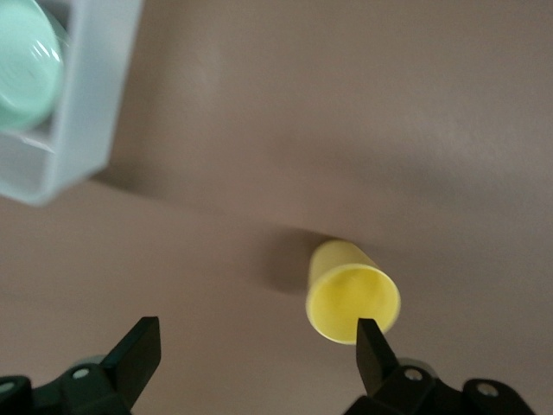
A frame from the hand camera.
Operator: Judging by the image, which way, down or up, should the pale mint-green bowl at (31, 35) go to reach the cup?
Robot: down
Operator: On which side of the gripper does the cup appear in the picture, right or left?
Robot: right
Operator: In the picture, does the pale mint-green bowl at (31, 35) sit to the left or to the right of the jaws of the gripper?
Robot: left
